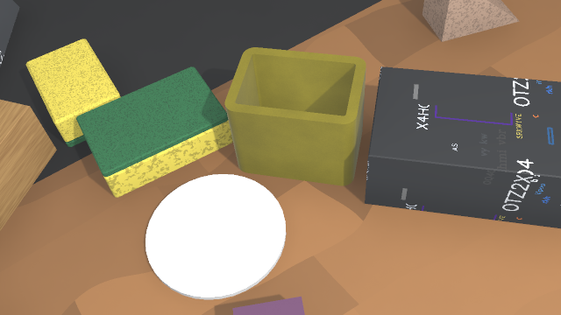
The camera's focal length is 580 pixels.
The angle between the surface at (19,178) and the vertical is 0 degrees.
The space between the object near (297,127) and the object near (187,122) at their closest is 0.9cm.
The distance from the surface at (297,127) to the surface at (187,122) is 9.7cm.
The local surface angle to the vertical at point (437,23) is 0 degrees.
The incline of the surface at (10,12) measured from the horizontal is 72 degrees.
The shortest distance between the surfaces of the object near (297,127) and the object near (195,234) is 0.7cm.
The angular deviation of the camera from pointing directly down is 38 degrees.
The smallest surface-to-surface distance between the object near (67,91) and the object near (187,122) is 0.6cm.
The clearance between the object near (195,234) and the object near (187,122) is 1.8cm.
